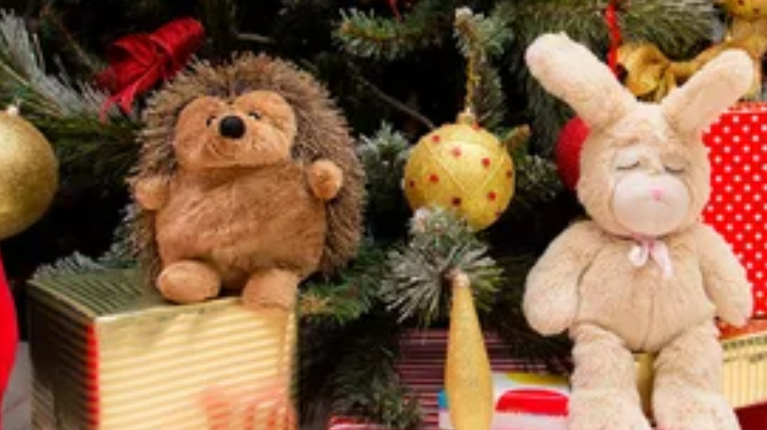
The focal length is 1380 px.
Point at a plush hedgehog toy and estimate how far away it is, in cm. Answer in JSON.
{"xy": [244, 185], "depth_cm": 100.0}
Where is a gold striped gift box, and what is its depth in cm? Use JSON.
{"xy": [168, 405], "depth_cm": 97.1}
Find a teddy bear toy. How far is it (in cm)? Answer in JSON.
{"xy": [641, 256], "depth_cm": 107.6}
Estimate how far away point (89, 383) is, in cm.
94.5
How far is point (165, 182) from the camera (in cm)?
101.3
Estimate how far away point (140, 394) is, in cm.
95.8
